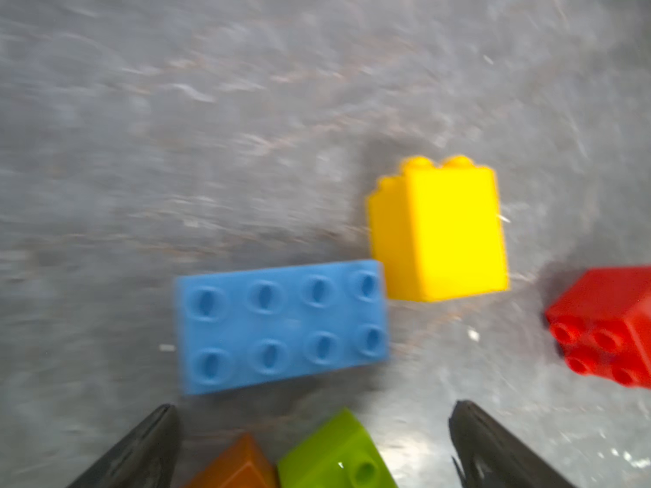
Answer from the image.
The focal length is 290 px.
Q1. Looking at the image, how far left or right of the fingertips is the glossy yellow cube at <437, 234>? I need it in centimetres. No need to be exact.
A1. 4 cm to the right

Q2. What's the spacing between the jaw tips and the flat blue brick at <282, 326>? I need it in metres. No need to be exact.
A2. ~0.03 m

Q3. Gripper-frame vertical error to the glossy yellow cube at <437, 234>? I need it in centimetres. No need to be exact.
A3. 5 cm up

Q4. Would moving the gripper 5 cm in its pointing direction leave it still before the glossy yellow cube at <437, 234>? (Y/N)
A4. N

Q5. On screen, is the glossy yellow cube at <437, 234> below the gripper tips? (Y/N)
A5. N

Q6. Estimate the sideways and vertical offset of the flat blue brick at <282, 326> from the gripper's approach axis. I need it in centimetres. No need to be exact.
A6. 1 cm to the left, 3 cm up

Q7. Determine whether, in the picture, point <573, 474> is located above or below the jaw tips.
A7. below

